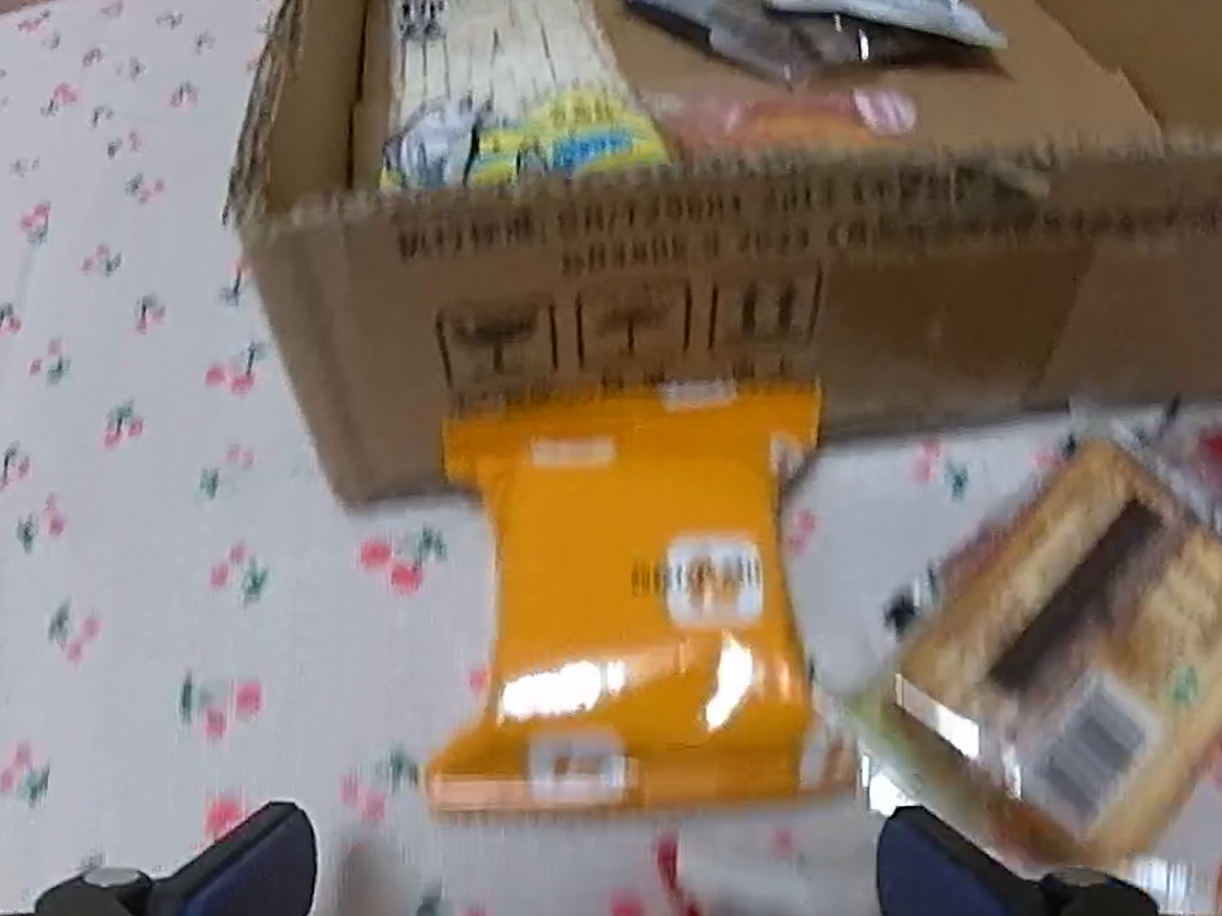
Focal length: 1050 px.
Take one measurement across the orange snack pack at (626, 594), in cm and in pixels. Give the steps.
Physical size ~ 7.7 cm
Opposite edges: (612, 392), (642, 810)
Size in pixels = sqrt((642 - 612)**2 + (810 - 392)**2) = 419 px
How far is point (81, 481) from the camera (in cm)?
22.2
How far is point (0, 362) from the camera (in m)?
0.24
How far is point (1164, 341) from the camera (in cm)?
20.4
